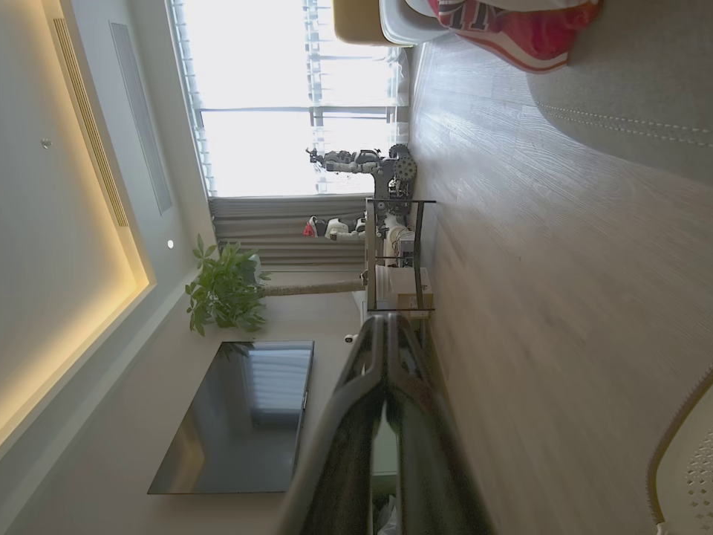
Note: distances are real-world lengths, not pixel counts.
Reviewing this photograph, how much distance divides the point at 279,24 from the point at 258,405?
3.349m

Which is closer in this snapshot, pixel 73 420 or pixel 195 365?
pixel 73 420

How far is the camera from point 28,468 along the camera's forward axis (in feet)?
7.593

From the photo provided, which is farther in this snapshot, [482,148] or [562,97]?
[482,148]

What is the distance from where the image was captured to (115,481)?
2438 mm

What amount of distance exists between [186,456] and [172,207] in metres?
2.608

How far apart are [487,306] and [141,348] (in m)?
3.072

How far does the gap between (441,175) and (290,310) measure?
7.666 feet

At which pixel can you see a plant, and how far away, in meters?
[224, 290], 3.847 meters

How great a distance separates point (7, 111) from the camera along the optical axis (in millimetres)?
2451

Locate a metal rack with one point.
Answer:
[370, 254]

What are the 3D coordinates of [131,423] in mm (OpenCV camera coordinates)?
(-1679, 1168, 2841)

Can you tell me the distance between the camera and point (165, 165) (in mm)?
3965

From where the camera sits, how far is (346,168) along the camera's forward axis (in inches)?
130.08

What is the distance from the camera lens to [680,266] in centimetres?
53.4

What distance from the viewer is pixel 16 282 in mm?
2486

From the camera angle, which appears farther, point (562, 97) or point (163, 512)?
point (163, 512)

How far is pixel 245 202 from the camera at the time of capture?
4101 millimetres

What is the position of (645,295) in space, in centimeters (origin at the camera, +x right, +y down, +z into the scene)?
(51.1, 5.0, 61.0)
